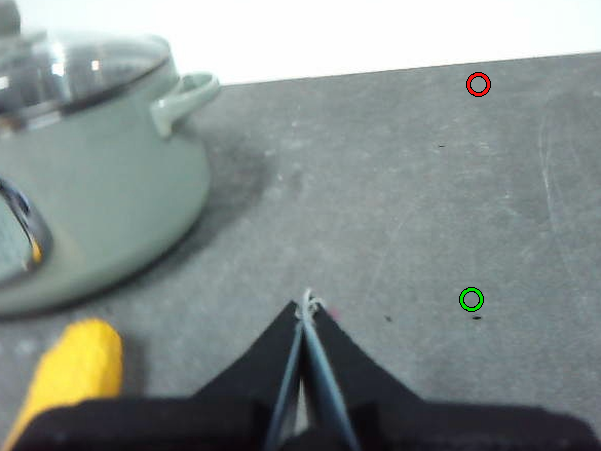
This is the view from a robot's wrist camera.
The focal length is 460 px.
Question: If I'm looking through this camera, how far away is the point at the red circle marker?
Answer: 60.0 cm.

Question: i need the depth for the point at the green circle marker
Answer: 29.2 cm.

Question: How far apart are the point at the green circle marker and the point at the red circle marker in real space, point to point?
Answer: 40.4 cm.

